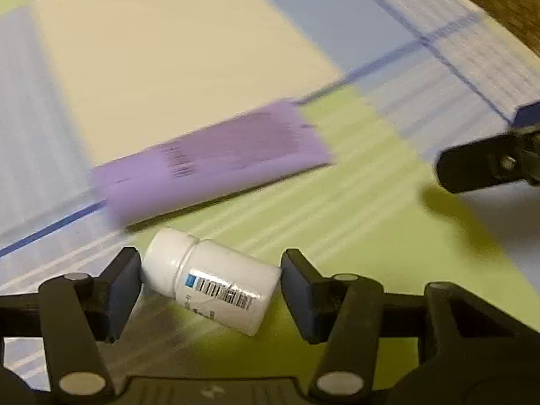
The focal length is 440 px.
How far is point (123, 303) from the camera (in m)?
0.118
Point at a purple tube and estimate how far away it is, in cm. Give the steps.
Position in the image: (267, 145)
Edges: (200, 129), (221, 196)
Size in pixels = √((221 − 200)² + (196 − 129)²) = 70 px
True size ≈ 3.1 cm
Depth = focal length × true size / size in pixels = 440 × 3.1 / 70 = 19.5 cm
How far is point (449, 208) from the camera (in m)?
0.195
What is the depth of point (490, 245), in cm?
18.2
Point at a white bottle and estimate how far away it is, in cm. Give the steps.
Position in the image: (221, 283)
Edges: (146, 251), (269, 303)
Size in pixels = √((269 − 146)² + (303 − 251)²) = 134 px
True size ≈ 4.5 cm
Depth = focal length × true size / size in pixels = 440 × 4.5 / 134 = 14.8 cm
